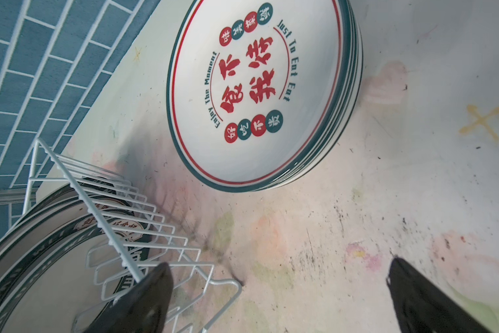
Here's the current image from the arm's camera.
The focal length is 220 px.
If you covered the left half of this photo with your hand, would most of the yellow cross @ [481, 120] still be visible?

Yes

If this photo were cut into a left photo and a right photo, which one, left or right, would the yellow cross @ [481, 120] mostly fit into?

Right

